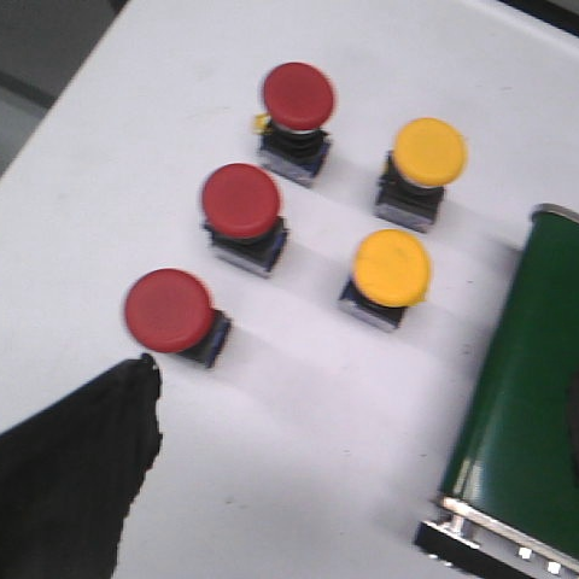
The yellow button seen at (391, 265) right of the gripper?
(A) No
(B) Yes

B

What would it take, sideways and vertically, for the arm to point at the red button seen at (298, 93)?
(A) 3cm to the left, 5cm up
(B) 3cm to the left, 5cm down
(C) 3cm to the right, 5cm down
(D) 3cm to the right, 5cm up

A

How far forward is the red button seen at (298, 93), measured from the fingertips along where the gripper points?
(A) 22cm
(B) 33cm
(C) 51cm

A

How far ahead of the fingertips is the yellow button seen at (391, 265), measured along the gripper's pointing direction?
(A) 17cm
(B) 8cm
(C) 6cm
(D) 12cm

A

